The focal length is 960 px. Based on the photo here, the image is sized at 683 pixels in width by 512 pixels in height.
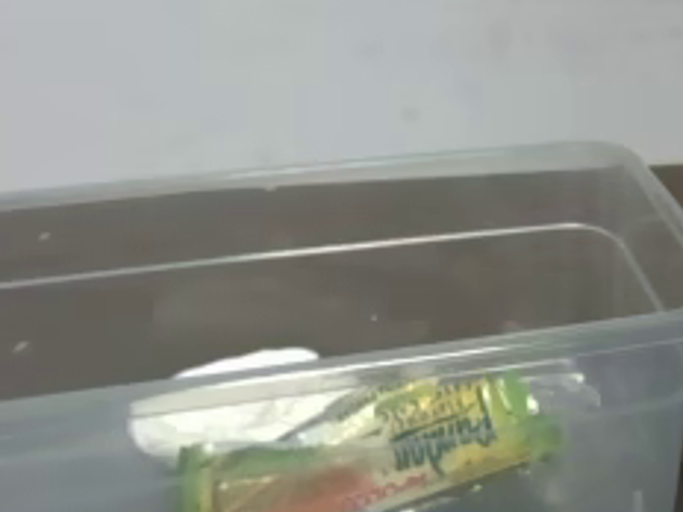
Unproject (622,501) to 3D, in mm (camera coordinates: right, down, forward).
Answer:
(88, 78, 290)

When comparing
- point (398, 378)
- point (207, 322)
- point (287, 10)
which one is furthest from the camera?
point (287, 10)

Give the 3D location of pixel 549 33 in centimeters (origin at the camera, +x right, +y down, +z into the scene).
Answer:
(12.4, -13.3, 57.2)

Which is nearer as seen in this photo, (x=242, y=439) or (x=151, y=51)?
(x=242, y=439)

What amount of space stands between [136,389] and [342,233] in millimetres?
135

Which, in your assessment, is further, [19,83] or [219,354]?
[19,83]

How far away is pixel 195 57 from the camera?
59.1 centimetres

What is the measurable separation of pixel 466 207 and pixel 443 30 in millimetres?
237

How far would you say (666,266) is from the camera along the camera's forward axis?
11.57 inches

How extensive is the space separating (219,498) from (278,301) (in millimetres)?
119

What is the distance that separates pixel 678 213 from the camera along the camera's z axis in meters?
0.301

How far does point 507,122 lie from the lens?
0.597m

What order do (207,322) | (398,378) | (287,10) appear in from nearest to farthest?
(398,378)
(207,322)
(287,10)

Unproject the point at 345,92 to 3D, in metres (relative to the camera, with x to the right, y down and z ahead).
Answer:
(0.006, -0.096, 0.595)

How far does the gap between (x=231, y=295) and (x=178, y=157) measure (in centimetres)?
25.5

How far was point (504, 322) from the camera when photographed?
0.389 meters

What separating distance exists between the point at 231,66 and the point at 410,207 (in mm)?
256

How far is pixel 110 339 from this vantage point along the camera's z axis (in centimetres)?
38.6

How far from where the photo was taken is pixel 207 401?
0.253 metres

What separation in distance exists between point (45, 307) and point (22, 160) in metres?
0.264

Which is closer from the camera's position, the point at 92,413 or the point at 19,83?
the point at 92,413

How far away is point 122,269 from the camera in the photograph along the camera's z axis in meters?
0.376

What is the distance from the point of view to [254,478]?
0.886 feet
